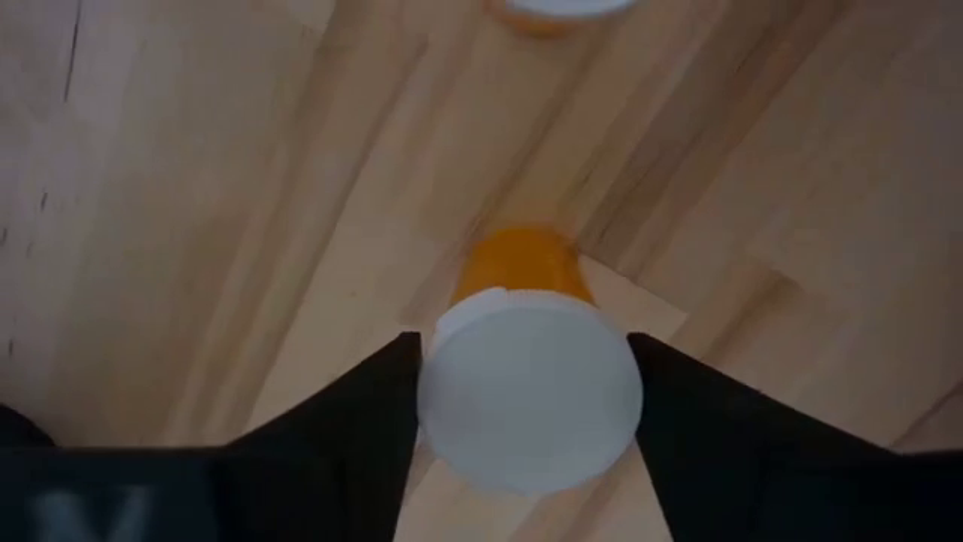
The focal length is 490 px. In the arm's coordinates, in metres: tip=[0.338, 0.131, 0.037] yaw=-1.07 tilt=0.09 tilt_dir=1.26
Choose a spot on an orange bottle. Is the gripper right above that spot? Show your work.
Orange bottle: at (518, 325)
Spot straight below the gripper: (529, 360)
Gap right in the image ≈ -0.004 m
Gap up in the image ≈ 0.016 m
Image right, in the arm's axes = (cos(yaw), sin(yaw)) = (cos(-1.07), sin(-1.07)) = (0.480, -0.877)
Image up, in the arm's axes = (-sin(yaw), cos(yaw)) = (0.877, 0.480)
Move = gap right × image right + gap up × image up = -0.004 × (0.480, -0.877) + 0.016 × (0.877, 0.480) = (0.012, 0.011) m
Target = tip + move = (0.338, 0.131) + (0.012, 0.011) = (0.350, 0.142) m
Length of the move = √(0.012² + 0.011²) = 0.016 m
Lined up (within 0.02 m)? 0.016 < 0.02, so yes
